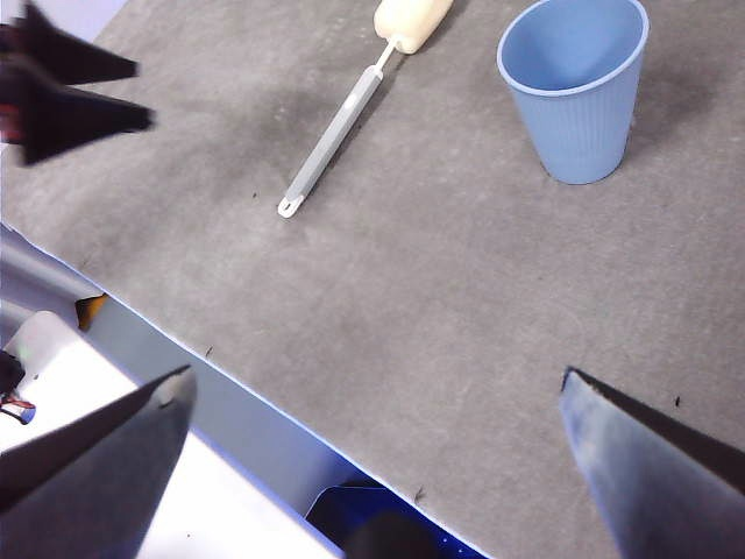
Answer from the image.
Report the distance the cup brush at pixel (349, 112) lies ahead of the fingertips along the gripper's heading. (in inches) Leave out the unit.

15.6

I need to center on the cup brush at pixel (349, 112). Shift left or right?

left

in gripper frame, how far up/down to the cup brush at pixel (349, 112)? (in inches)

1.5 up

